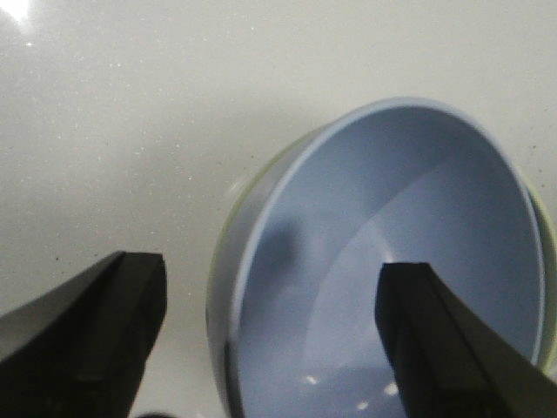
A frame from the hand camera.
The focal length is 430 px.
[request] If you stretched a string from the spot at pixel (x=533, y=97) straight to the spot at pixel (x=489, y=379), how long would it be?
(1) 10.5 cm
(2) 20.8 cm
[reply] (2) 20.8 cm
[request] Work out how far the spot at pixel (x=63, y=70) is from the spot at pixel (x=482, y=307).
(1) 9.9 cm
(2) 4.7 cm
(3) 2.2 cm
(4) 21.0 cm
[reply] (4) 21.0 cm
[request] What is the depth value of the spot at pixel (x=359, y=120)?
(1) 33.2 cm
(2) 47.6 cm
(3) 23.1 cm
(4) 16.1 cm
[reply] (4) 16.1 cm
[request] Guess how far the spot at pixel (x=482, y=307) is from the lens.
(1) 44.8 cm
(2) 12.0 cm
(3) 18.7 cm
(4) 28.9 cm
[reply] (3) 18.7 cm
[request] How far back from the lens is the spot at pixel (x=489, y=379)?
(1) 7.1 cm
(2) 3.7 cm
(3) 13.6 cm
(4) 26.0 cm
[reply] (1) 7.1 cm
